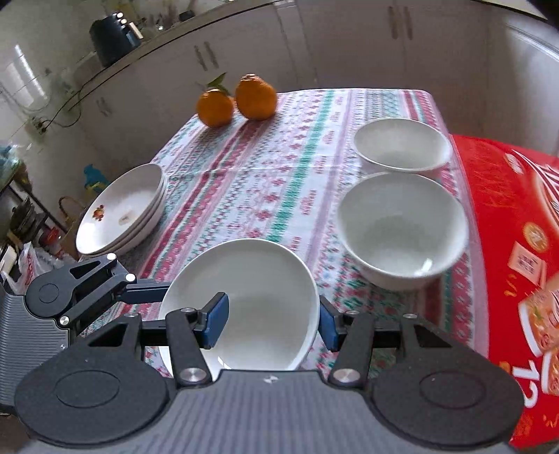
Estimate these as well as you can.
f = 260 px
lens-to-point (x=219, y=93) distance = 0.449 m
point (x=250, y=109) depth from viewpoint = 0.433 m
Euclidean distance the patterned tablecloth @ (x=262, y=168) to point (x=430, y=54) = 0.924 m
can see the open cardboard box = N
